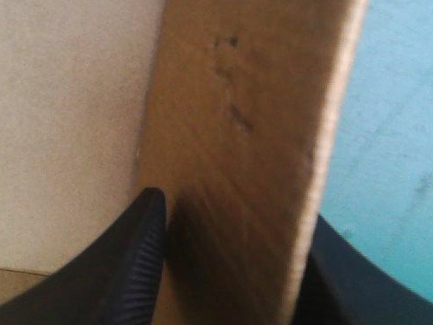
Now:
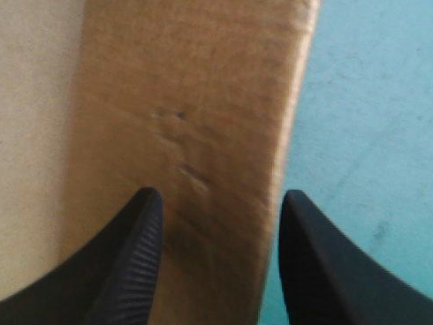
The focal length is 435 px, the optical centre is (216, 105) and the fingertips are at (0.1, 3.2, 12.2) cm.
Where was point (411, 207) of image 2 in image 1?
out of view
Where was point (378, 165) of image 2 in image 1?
[425, 108]
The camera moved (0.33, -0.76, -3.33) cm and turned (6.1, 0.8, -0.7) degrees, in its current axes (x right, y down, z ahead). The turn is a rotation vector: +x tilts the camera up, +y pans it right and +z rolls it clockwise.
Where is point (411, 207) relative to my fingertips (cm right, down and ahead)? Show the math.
Same point in image 1: out of view, so can't triangulate
Depth: about 20.8 cm
Right of the camera = (x - centre x) * depth / focal length = (411 - 216) * 20.8 / 435 = 9.3 cm
Down from the camera = (y - centre y) * depth / focal length = (207 - 105) * 20.8 / 435 = 4.9 cm
From the fingertips = (right, down, depth) - fingertips = (9.3, 4.9, 20.8) - (0.1, 3.2, 12.2) = (9.2, 1.7, 8.6) cm
Between the fingers? no
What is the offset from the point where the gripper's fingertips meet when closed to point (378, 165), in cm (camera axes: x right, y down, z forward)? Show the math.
Same point in image 1: (425, 108)
Lens distortion: small
Corrected for the turn = (425, 108) rotated by (-6.1, -0.8, 0.7) degrees = (419, 157)
Parallax in x = 419 - 378 = 41 px
Pixels from centre = 419 - 216 = 203 px
Depth = (focal length * move right - pixels from centre * move ahead) / parallax = (435 * 0.33 - 203 * (-3.33)) / 41 = (143.55 - (-675.99)) / 41 = 819.54 / 41 = 20.0 cm
Right of the camera = (x - centre x) * depth / focal length = (378 - 216) * 20.0 / 435 = 7.4 cm
Down from the camera = (y - centre y) * depth / focal length = (165 - 105) * 20.0 / 435 = 2.8 cm
From the fingertips = (right, down, depth) - fingertips = (7.4, 2.8, 20.0) - (0.1, 3.2, 12.2) = (7.3, -0.4, 7.8) cm
Between the fingers? no
